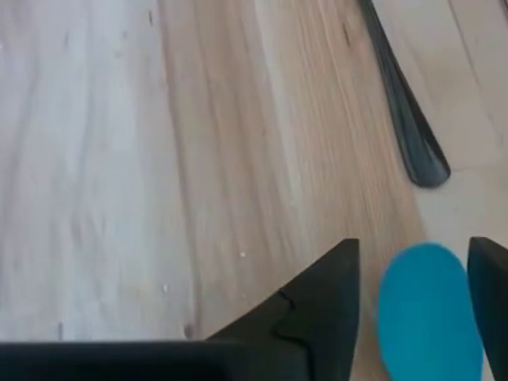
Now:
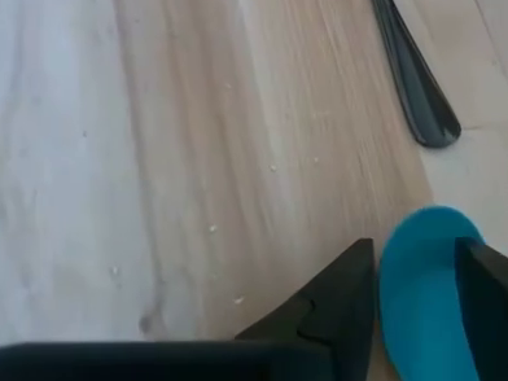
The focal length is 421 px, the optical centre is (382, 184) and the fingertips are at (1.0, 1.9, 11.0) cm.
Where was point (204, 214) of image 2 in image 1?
[235, 241]
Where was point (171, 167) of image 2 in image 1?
[210, 202]
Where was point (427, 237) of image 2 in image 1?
[421, 269]
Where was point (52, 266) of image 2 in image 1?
[117, 282]
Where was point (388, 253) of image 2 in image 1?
[387, 280]
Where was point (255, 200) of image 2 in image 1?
[277, 231]
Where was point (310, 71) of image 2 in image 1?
[324, 121]
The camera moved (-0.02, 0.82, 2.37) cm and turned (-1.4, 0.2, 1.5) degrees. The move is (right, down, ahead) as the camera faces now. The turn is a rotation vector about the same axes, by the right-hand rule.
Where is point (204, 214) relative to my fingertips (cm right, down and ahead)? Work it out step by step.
In image 1: (235, 241)
Lens distortion: small
Corrected for the turn = (235, 241) rotated by (1.4, -0.2, -1.5) degrees = (235, 234)
Parallax in x = 235 − 204 = 31 px
Pixels from centre = 235 − 382 = -147 px
Depth = (focal length × move right − pixels from centre × move ahead) ÷ parallax = (421 × (-0.02) − (-147) × 2.37) ÷ 31 = (-8.42 − (-348.39)) ÷ 31 = 339.97 ÷ 31 = 11.0 cm
Right of the camera = (x − centre x) × depth ÷ focal length = (204 − 382) × 11.0 ÷ 421 = -4.7 cm
Down from the camera = (y − centre y) × depth ÷ focal length = (214 − 184) × 11.0 ÷ 421 = 0.8 cm
Offset = (right, down, depth) − fingertips = (-4.7, 0.8, 11.0) − (1.0, 1.9, 11.0) = (-5.7, -1.1, 0.0) cm
Between the fingers? no
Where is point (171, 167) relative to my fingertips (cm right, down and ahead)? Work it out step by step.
In image 1: (210, 202)
Lens distortion: small
Corrected for the turn = (210, 202) rotated by (1.4, -0.2, -1.5) degrees = (209, 196)
Parallax in x = 209 − 171 = 38 px
Pixels from centre = 209 − 382 = -173 px
Depth = (focal length × move right − pixels from centre × move ahead) ÷ parallax = (421 × (-0.02) − (-173) × 2.37) ÷ 38 = (-8.42 − (-410.01)) ÷ 38 = 401.59 ÷ 38 = 10.6 cm
Right of the camera = (x − centre x) × depth ÷ focal length = (171 − 382) × 10.6 ÷ 421 = -5.3 cm
Down from the camera = (y − centre y) × depth ÷ focal length = (167 − 184) × 10.6 ÷ 421 = -0.4 cm
Offset = (right, down, depth) − fingertips = (-5.3, -0.4, 10.6) − (1.0, 1.9, 11.0) = (-6.3, -2.3, -0.4) cm
Between the fingers? no
